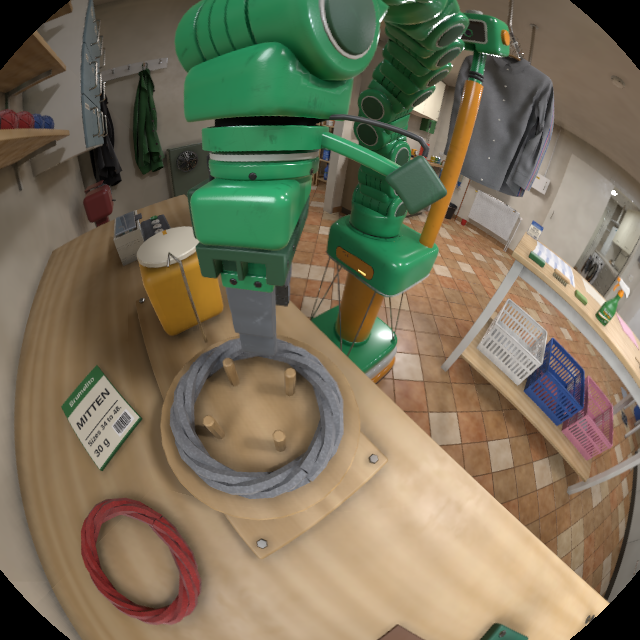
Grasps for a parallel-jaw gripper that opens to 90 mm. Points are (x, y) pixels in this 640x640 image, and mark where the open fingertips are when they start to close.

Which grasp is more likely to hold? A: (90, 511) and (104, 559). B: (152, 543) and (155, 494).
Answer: B

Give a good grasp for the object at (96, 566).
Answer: [[111, 491], [122, 525]]

